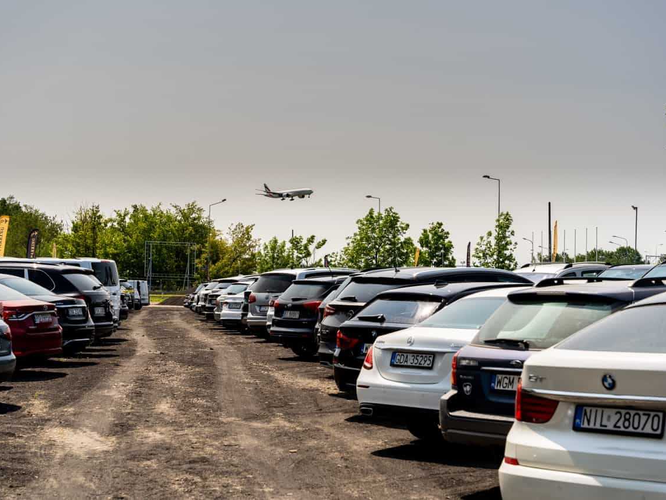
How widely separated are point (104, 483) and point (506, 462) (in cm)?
367

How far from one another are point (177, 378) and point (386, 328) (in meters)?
5.85

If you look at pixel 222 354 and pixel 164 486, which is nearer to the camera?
pixel 164 486

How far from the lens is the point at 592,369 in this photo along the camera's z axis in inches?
188

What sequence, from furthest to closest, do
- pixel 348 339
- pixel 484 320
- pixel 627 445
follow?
pixel 348 339 → pixel 484 320 → pixel 627 445

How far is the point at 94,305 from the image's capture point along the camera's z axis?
20805mm

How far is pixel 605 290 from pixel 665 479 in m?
3.05

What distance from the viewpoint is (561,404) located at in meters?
4.89

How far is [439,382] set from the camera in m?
8.45

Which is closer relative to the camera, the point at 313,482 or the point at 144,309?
the point at 313,482

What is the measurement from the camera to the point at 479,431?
703 cm

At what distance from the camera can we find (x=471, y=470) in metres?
7.92

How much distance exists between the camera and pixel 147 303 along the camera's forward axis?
72.4m

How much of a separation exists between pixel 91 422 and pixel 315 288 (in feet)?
29.8

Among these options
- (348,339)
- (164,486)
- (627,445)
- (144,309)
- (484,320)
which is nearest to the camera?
(627,445)

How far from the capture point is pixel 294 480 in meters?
7.45

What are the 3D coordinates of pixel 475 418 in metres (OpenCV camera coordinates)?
(1.11, 1.31, 7.08)

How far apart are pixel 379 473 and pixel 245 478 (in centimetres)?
115

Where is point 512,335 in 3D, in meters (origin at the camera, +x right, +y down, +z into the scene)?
(1.44, 0.69, 7.29)

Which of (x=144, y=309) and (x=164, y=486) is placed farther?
(x=144, y=309)

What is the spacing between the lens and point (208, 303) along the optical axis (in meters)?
40.1

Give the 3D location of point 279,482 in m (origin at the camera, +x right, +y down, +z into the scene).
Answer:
(-0.44, 1.89, 7.41)

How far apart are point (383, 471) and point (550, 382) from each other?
3238 millimetres
